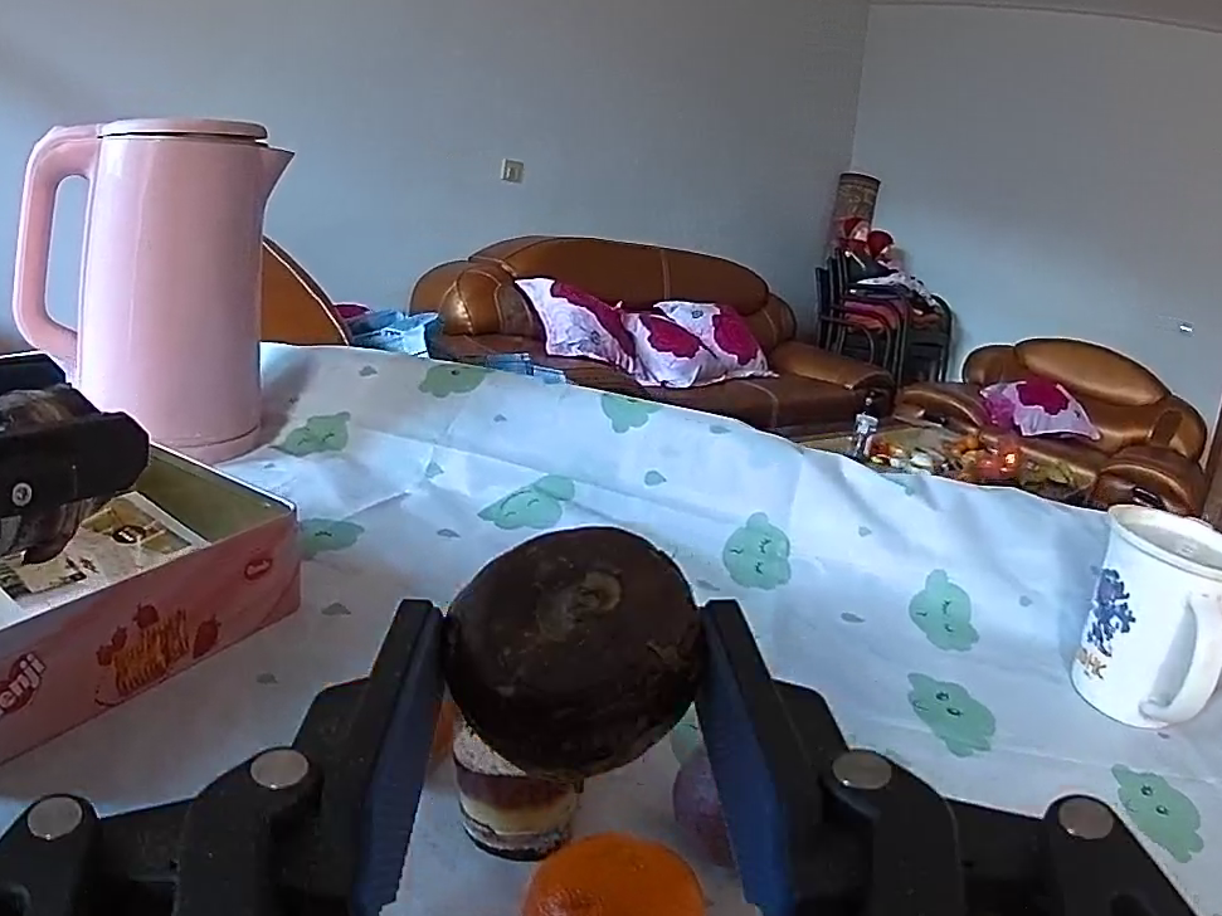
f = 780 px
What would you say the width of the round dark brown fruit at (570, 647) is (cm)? 3.7 centimeters
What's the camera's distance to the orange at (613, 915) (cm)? 15.7 centimeters
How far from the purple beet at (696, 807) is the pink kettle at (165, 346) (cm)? 41.4 centimeters
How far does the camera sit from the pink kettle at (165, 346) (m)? 0.449 meters
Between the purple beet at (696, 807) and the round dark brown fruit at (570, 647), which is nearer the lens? the round dark brown fruit
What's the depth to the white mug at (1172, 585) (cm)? 27.7 centimeters
